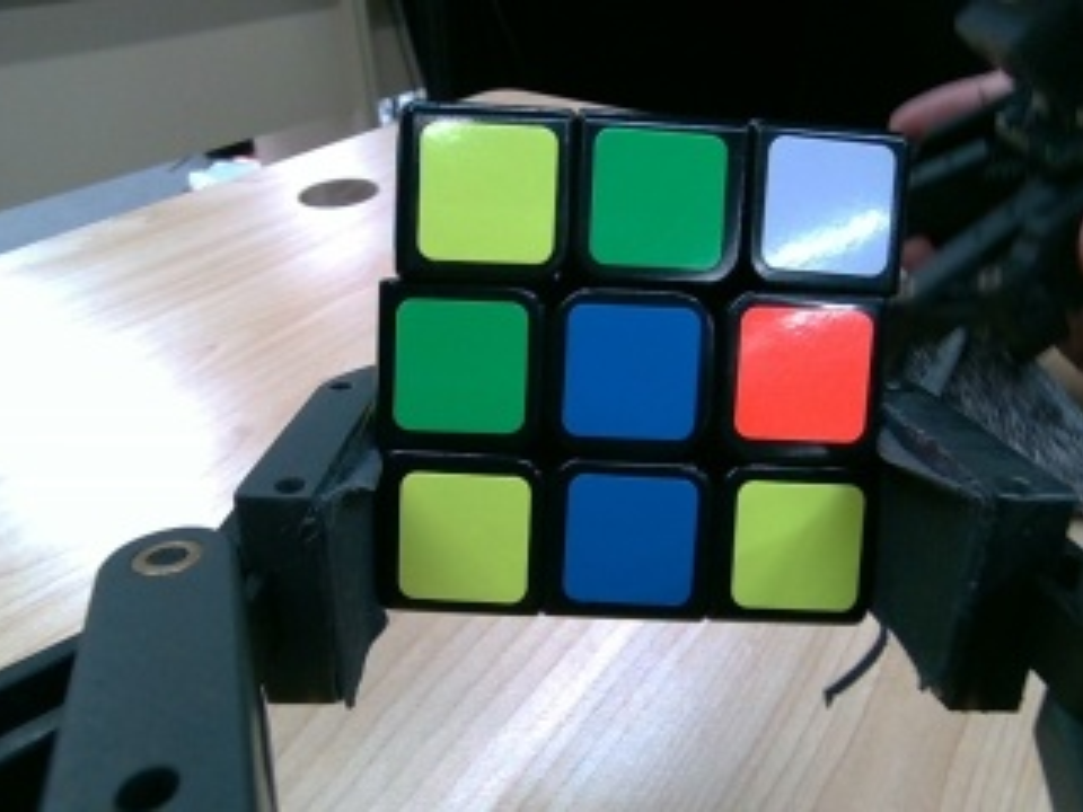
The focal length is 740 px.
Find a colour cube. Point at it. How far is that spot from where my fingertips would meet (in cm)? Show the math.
Where the fingertips would meet: pixel (602, 418), depth ≈ 11.2 cm
Colour cube: pixel (634, 296), depth ≈ 8.3 cm
Forward = object depth - fingertip depth = 8.3 - 11.2 = -2.9 cm
Right of the fingertips ≈ 0.1 cm
Down from the fingertips ≈ -1.4 cm
Total distance = √(forward² + right² + down²) = √((-2.9)² + 0.1² + (-1.4)²) = 3.2 cm
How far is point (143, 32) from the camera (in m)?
1.405
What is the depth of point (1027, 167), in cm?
21.7
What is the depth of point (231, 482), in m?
0.244
